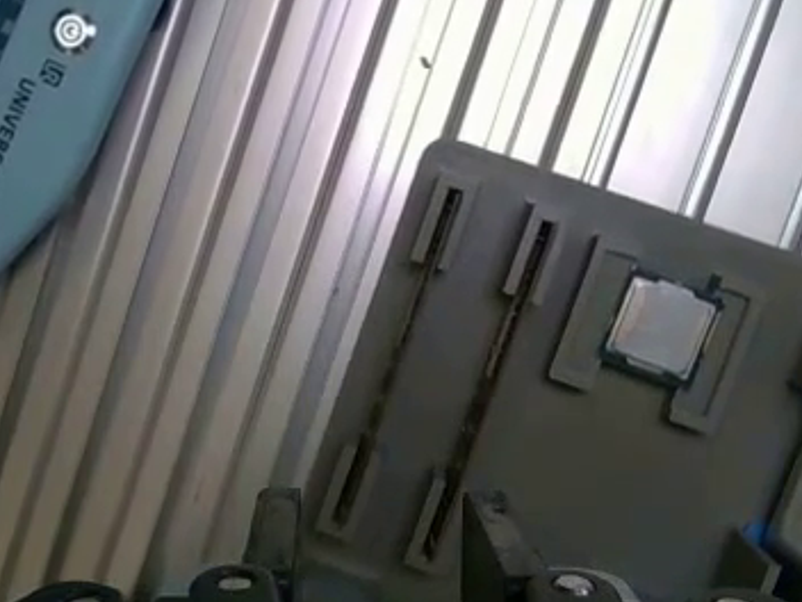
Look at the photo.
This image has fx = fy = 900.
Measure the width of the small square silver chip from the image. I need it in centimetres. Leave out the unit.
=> 3.4
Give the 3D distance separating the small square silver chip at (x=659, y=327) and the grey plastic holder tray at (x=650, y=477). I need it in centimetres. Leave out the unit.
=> 6.1
